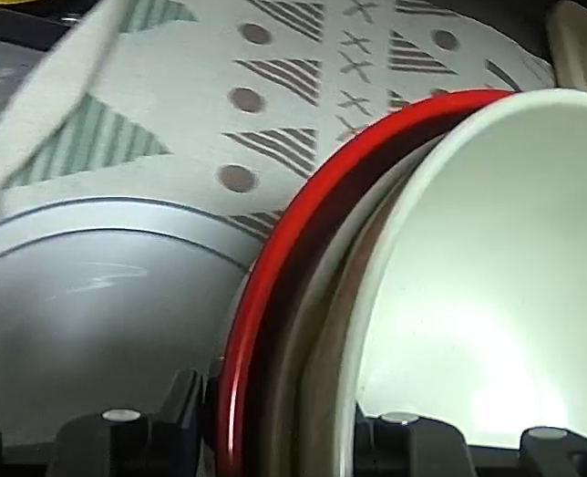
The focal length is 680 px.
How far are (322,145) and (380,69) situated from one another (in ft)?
0.249

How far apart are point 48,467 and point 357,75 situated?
1.052ft

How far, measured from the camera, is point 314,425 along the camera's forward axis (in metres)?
0.109

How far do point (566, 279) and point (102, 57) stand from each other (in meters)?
0.210

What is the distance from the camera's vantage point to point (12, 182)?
0.267 meters

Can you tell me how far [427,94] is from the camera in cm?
39.7

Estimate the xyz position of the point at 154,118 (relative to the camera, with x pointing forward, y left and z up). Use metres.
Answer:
(0.311, 0.065, 0.056)

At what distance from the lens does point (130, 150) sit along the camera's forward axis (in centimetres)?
30.0

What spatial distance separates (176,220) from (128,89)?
9.1cm

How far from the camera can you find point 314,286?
122 mm

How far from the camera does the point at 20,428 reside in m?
0.223

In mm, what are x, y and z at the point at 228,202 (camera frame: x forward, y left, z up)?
(312, 30, 17)

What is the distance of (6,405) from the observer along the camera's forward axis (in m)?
0.220

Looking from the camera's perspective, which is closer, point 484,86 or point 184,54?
point 184,54

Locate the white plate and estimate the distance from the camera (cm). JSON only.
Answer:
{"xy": [53, 309], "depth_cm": 23.5}

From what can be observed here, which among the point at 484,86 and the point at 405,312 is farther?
the point at 484,86

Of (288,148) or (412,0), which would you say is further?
(412,0)

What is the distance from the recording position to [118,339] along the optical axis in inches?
9.75
